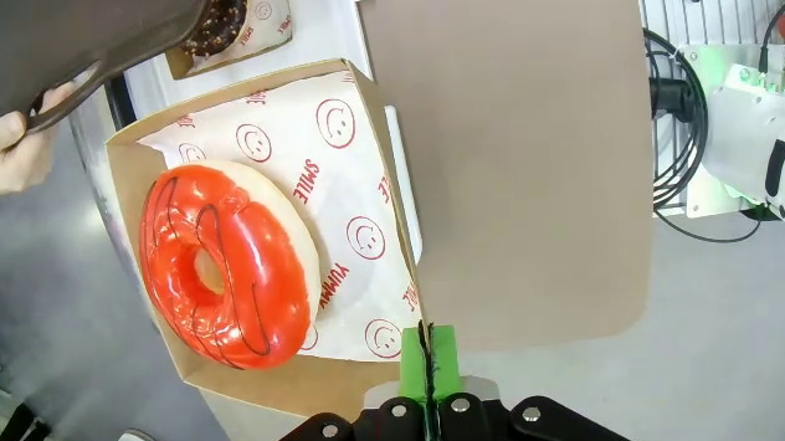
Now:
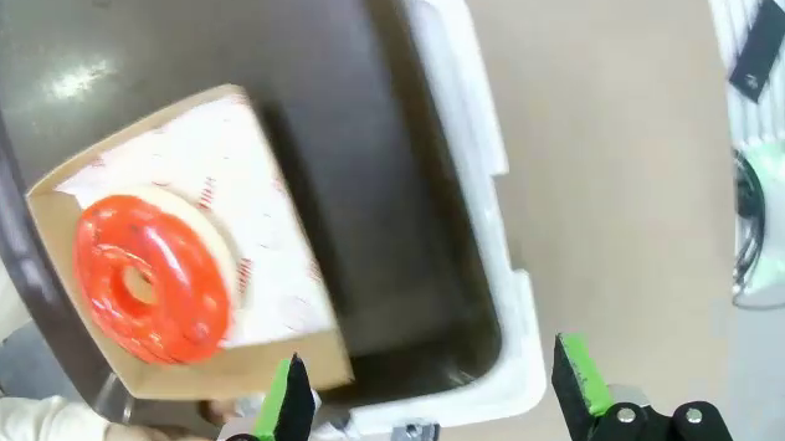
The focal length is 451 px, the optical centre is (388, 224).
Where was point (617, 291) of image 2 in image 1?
[503, 151]
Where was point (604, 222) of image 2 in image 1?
[482, 68]
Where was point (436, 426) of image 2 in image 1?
hidden
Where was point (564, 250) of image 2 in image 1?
[438, 94]
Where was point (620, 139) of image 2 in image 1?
out of view
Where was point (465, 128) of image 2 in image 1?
out of view
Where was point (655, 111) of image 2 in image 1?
out of view
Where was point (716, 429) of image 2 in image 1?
on the gripper
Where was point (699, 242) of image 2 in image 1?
[602, 109]
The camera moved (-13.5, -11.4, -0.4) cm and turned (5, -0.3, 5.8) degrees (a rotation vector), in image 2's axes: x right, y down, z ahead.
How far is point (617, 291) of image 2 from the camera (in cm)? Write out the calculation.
Same point in image 1: (503, 151)
Lens distortion: too large to triangulate
Depth by eye ≈ 42.9 cm
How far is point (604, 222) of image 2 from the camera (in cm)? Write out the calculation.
Same point in image 1: (482, 68)
Lens distortion: too large to triangulate
Depth by eye ≈ 40.5 cm
